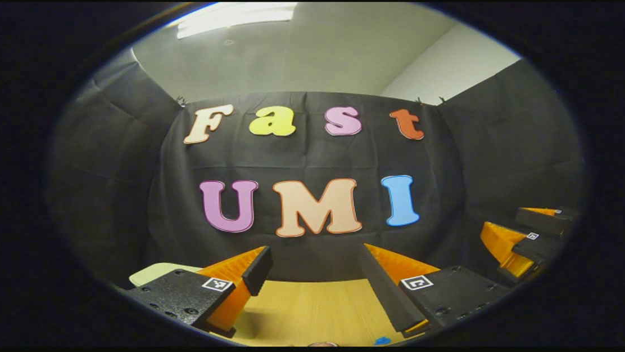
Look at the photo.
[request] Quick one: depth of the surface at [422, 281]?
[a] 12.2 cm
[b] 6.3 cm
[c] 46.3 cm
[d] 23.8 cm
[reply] [b] 6.3 cm
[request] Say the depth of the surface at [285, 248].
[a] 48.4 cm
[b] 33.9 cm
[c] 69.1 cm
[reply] [c] 69.1 cm
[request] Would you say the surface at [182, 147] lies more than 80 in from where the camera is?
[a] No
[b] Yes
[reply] [a] No
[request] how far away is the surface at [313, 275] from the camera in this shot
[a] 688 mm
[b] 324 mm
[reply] [a] 688 mm
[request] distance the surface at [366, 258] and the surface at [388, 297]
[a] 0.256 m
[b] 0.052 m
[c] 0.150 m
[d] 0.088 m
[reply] [b] 0.052 m
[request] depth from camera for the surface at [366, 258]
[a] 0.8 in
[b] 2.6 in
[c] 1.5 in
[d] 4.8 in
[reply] [d] 4.8 in
